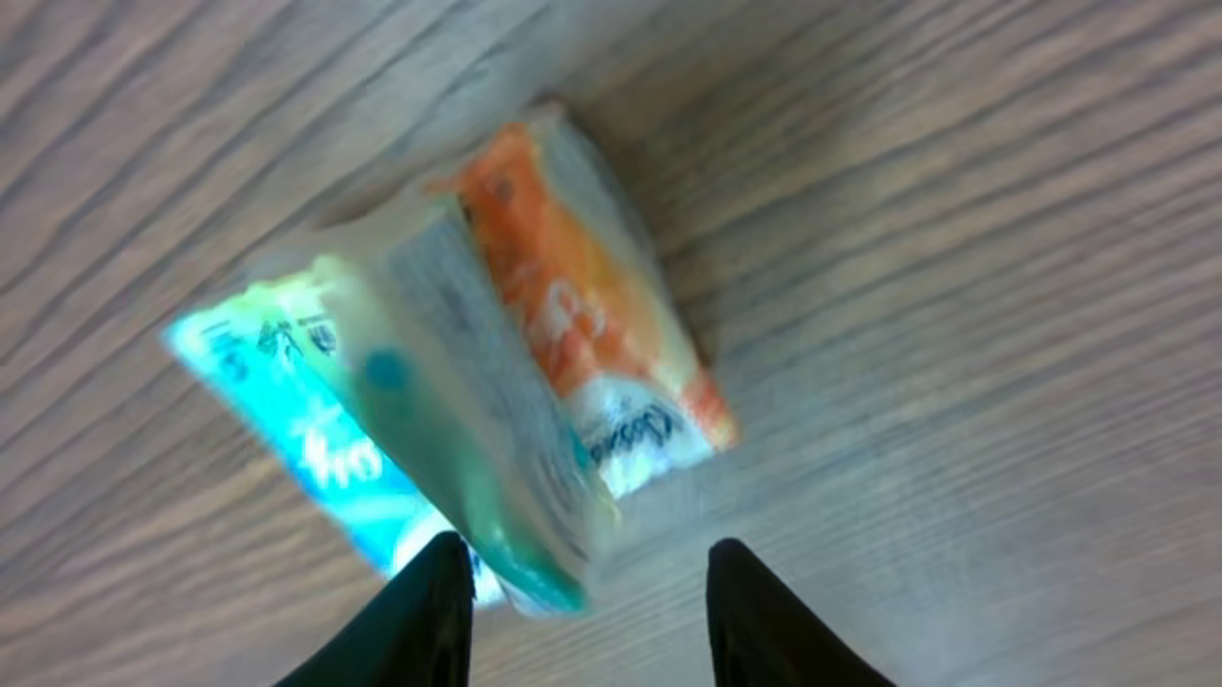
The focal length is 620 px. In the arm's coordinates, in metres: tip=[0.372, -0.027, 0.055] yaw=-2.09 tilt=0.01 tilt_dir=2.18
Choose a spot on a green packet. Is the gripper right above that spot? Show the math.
Green packet: pixel (367, 342)
Going straight down, the gripper lands at: (606, 438)
Gap right in the picture ≈ -0.036 m
Gap up in the picture ≈ 0.031 m
Picture right, in the arm's axes = (cos(yaw), sin(yaw)) = (cos(-2.09), sin(-2.09)) = (-0.496, -0.868)
Picture up, in the arm's axes = (-sin(yaw), cos(yaw)) = (0.868, -0.496)
Move = gap right * picture right + gap up * picture up = -0.036 * (-0.496, -0.868) + 0.031 * (0.868, -0.496) = (0.045, 0.016) m
Goal = tip + move = (0.372, -0.027) + (0.045, 0.016) = (0.417, -0.011) m
Distance to move = sqrt(0.045^2 + 0.016^2) = 0.048 m
Lined up (within 0.02 m)? 0.048 >= 0.02, so no
